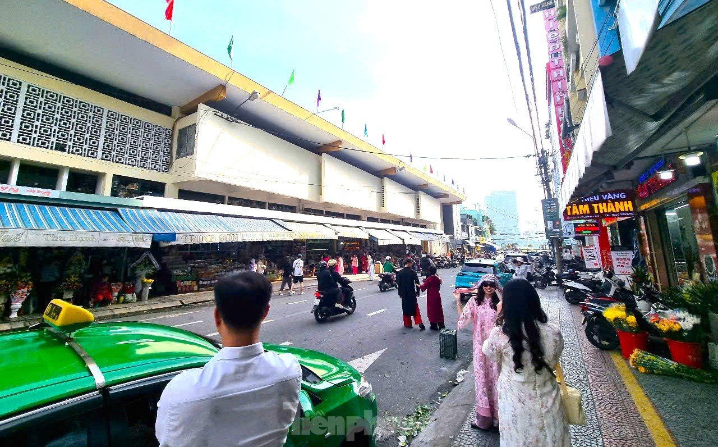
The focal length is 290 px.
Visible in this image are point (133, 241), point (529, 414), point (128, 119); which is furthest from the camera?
point (128, 119)

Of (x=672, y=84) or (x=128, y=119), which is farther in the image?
(x=128, y=119)

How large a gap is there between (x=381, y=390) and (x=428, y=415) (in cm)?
71

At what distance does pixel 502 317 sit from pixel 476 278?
751cm

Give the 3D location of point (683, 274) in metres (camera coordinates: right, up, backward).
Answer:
(7.61, -1.19, -6.73)

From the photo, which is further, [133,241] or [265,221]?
[265,221]

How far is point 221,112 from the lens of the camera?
519 inches

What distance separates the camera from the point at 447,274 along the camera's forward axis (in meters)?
19.7

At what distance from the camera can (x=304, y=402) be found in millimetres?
1726

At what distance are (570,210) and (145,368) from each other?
9.87m

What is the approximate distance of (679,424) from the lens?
2541 millimetres

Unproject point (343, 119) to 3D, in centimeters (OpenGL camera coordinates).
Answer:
(-100, 676, -1864)

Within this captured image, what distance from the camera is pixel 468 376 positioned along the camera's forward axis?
397 cm

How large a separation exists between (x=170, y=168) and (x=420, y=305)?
37.1 feet

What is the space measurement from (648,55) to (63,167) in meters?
13.7

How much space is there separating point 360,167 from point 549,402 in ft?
77.4

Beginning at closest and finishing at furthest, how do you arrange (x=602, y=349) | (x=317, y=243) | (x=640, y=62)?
(x=640, y=62)
(x=602, y=349)
(x=317, y=243)

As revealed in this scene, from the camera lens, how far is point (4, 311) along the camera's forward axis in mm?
7398

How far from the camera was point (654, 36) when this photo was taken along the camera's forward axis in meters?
2.06

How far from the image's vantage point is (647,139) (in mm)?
3889

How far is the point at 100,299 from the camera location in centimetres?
878

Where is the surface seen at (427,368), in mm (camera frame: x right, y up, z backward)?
(1032, -2186, -4344)

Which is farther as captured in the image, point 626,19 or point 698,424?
point 698,424
